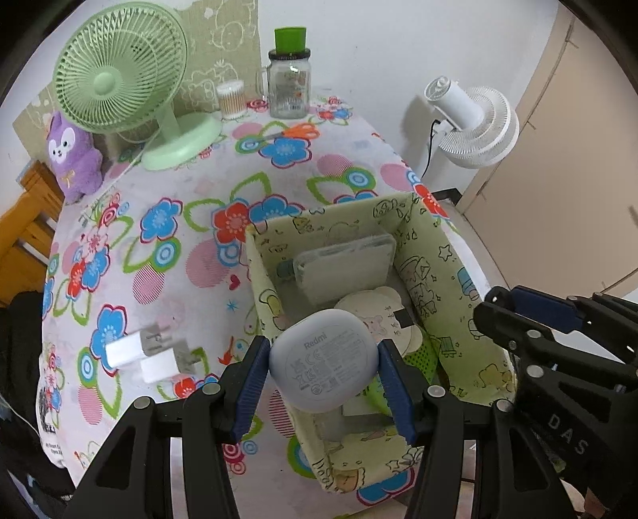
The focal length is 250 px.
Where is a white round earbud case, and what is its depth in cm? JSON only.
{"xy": [324, 359], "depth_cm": 10.5}
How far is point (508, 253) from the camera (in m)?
1.037
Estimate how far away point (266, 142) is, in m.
0.365
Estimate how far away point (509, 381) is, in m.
0.134
